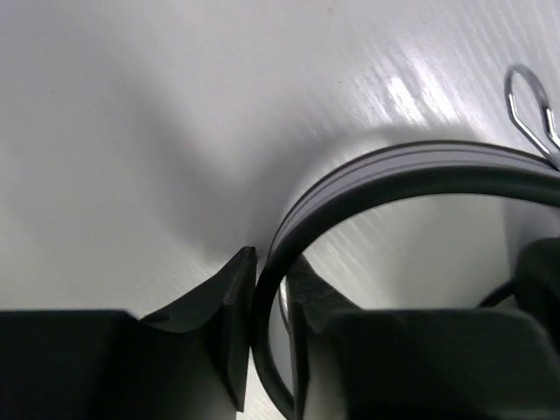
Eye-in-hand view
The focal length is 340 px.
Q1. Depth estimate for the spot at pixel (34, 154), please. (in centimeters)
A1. Roughly 12.8 cm.

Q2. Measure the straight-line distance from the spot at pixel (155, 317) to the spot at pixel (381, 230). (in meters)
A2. Roughly 0.105 m.

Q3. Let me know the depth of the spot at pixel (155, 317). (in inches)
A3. Roughly 2.9 in.

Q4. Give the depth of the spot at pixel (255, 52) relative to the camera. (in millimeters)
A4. Roughly 121 mm.

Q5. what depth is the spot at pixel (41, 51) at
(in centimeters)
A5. Roughly 11.6 cm.

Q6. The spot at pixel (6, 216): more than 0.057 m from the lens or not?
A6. Yes.

